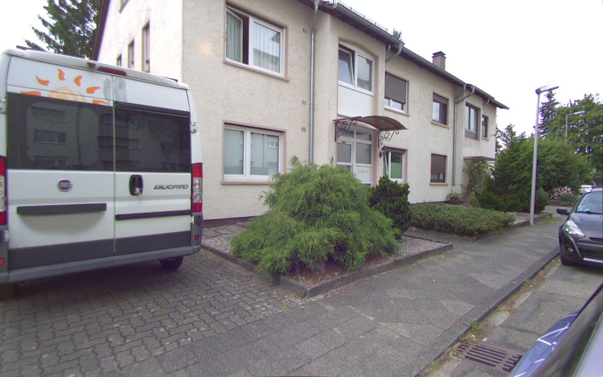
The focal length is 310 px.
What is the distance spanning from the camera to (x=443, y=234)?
7.87 m

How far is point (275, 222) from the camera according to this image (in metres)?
4.45

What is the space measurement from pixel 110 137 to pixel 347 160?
7093mm

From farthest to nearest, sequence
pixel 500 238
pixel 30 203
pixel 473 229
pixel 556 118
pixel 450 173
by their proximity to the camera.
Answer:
pixel 556 118 → pixel 450 173 → pixel 500 238 → pixel 473 229 → pixel 30 203

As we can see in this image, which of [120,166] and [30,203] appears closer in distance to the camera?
[30,203]

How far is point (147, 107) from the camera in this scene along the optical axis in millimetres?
3526

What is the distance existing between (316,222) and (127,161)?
8.11 feet

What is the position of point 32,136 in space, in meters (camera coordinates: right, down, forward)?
(-2.46, -0.43, 2.89)

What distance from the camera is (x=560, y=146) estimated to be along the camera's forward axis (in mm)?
21062

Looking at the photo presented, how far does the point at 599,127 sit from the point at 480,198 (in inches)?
1336

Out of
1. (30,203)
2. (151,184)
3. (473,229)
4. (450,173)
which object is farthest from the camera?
(450,173)

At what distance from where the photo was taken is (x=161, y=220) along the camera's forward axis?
369 cm

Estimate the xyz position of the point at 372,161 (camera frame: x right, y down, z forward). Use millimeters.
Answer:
(2526, -774, 10426)

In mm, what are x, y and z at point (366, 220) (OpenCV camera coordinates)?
(1094, 539, 4934)

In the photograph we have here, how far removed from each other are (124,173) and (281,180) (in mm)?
2505

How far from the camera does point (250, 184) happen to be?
7.89 meters

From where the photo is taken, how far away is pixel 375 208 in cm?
625

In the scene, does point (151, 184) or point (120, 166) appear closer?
point (120, 166)

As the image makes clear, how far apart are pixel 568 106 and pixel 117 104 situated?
158 ft

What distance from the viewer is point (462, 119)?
15928mm

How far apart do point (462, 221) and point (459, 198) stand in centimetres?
864

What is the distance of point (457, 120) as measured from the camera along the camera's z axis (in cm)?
1596

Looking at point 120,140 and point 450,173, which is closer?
point 120,140
